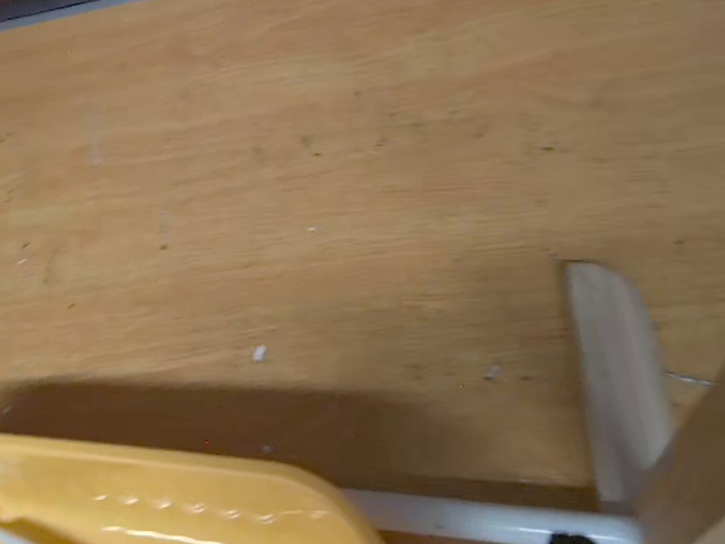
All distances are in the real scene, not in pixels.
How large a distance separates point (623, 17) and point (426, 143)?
0.490 ft

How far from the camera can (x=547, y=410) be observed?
0.298 meters

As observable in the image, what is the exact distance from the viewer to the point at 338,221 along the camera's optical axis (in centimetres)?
35.7

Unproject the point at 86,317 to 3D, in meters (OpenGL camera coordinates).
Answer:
(-0.156, -0.025, -0.335)

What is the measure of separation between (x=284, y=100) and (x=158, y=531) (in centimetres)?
25.5

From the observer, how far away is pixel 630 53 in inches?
15.93

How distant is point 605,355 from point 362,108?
0.190 meters

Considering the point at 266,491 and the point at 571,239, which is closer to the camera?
the point at 266,491

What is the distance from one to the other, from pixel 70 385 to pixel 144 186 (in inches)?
5.01

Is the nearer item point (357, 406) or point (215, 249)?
point (357, 406)

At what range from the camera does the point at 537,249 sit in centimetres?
34.0

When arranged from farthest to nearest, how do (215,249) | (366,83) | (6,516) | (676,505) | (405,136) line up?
(366,83) → (405,136) → (215,249) → (6,516) → (676,505)

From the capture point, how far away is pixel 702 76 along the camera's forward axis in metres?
0.391

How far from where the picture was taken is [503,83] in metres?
0.401

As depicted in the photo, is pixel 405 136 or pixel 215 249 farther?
pixel 405 136

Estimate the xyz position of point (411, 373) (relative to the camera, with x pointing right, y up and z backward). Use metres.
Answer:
(0.020, -0.043, -0.310)

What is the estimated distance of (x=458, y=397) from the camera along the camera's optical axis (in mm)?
303

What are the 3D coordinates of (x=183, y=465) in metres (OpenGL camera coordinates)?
(-0.068, -0.068, -0.234)

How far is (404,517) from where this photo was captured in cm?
27.0

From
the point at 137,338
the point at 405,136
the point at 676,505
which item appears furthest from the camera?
the point at 405,136

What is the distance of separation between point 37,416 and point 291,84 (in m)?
0.250

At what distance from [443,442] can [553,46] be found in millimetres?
247

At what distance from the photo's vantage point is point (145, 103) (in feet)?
1.378
